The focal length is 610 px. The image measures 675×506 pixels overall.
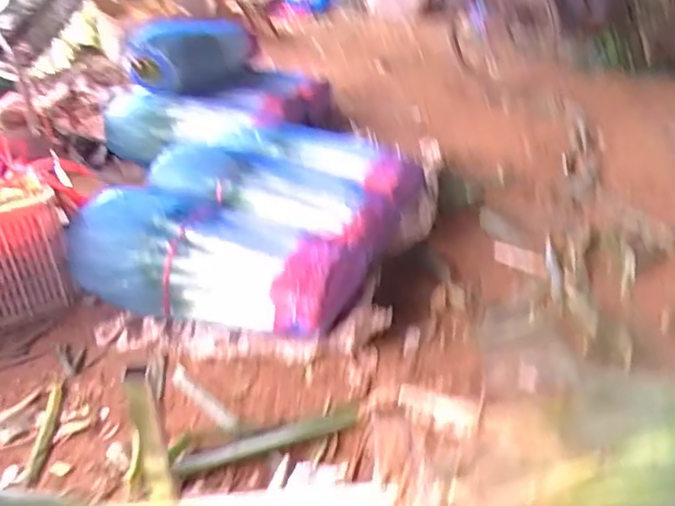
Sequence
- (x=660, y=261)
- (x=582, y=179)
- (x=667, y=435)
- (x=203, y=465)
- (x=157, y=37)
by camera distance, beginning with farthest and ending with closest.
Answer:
1. (x=157, y=37)
2. (x=582, y=179)
3. (x=660, y=261)
4. (x=203, y=465)
5. (x=667, y=435)

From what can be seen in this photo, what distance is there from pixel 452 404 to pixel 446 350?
28.4 centimetres

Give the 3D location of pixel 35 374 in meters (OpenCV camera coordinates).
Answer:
(-0.680, 0.274, 1.371)

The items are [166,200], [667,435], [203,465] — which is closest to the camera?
[667,435]

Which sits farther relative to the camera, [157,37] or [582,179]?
[157,37]

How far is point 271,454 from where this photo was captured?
3.570 feet

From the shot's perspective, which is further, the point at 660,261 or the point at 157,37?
the point at 157,37

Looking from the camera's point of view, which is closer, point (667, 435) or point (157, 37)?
point (667, 435)

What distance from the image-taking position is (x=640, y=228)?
185.3 centimetres

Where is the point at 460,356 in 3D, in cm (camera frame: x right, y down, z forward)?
(27.0, 22.7, 133.6)

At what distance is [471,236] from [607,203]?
1.810 ft

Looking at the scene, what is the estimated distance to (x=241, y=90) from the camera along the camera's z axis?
2.57 m

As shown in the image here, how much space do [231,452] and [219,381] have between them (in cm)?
24.1

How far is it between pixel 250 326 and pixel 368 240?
39.8 centimetres

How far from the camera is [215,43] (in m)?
2.51

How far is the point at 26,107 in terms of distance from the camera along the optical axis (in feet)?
6.74

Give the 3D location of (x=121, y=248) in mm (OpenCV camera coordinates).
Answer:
(-497, -10, 1400)

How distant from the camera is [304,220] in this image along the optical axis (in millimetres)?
1580

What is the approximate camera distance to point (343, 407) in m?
1.16

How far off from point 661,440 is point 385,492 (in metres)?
0.44

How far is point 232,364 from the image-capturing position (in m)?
1.32

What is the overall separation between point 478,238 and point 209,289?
785mm

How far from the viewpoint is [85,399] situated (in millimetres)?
1257
